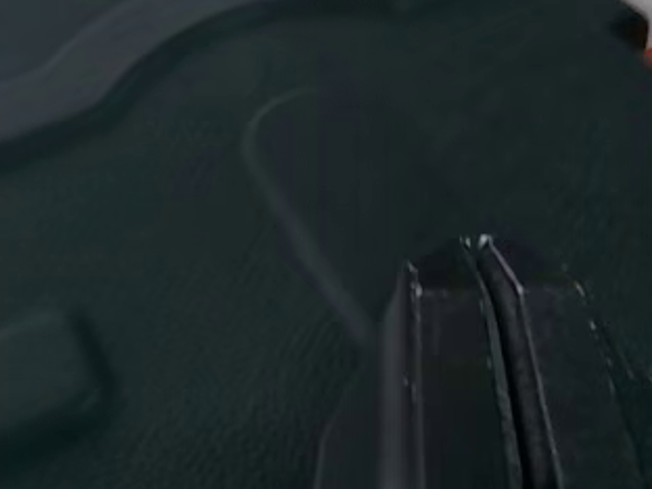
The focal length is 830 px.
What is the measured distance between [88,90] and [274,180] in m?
0.04

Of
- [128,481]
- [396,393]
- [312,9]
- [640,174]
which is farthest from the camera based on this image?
[312,9]

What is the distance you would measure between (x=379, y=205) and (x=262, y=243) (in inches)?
0.68

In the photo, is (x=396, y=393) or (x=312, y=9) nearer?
(x=396, y=393)

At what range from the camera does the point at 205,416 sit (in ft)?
0.32

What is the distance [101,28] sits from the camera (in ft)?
0.50

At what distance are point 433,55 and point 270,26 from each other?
0.099 feet

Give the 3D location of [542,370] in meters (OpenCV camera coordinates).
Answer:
(0.017, 0.010, 0.064)

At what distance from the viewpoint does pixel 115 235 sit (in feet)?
0.39

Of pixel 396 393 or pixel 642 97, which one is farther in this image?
pixel 642 97

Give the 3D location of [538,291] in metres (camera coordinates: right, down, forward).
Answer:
(0.019, 0.004, 0.073)

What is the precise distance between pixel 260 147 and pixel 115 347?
0.123ft

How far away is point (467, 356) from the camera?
0.215ft

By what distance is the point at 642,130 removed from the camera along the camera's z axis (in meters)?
0.13

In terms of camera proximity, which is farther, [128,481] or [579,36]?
[579,36]

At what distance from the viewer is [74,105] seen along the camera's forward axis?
0.14m

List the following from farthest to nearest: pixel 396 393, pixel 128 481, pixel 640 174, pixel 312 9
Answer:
pixel 312 9 → pixel 640 174 → pixel 128 481 → pixel 396 393

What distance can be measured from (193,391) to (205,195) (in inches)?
1.27

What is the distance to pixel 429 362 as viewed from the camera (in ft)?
0.21

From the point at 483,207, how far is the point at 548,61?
0.04 m

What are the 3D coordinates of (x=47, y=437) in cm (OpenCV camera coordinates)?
(-3.3, 2.3, 10.0)

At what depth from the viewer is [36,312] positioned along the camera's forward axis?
11.3 cm

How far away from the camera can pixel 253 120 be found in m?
0.13
